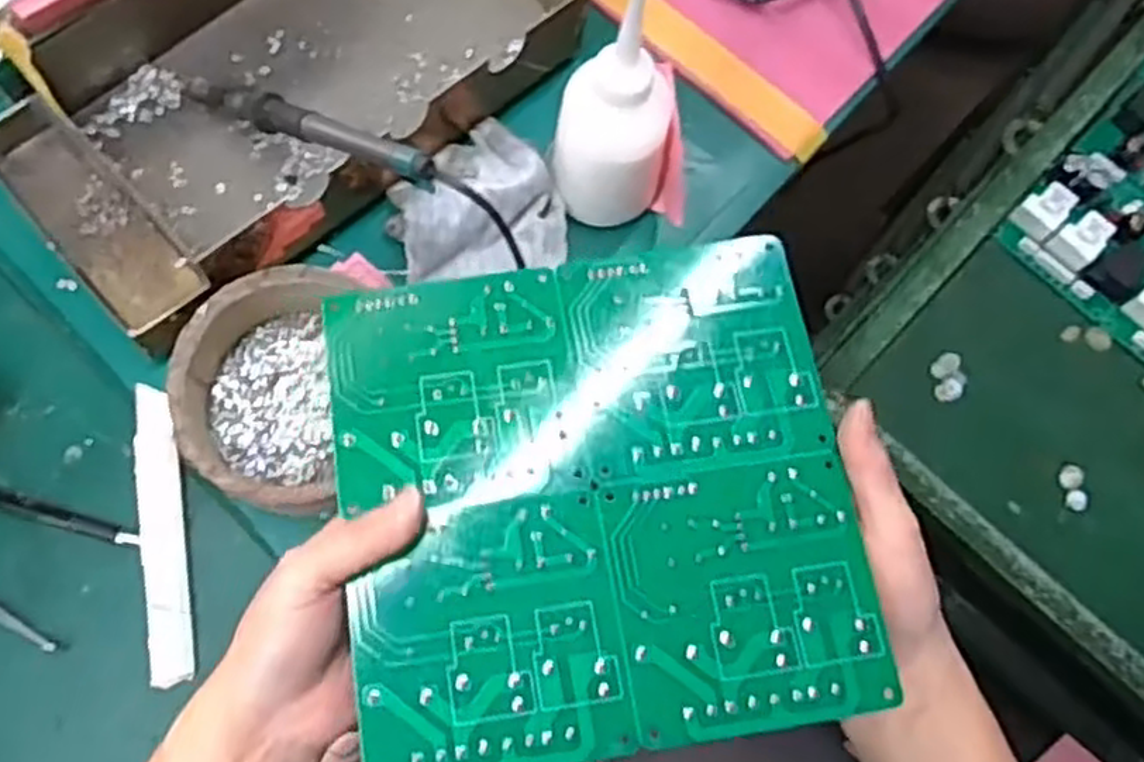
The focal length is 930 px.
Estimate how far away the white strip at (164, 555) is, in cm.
49.3
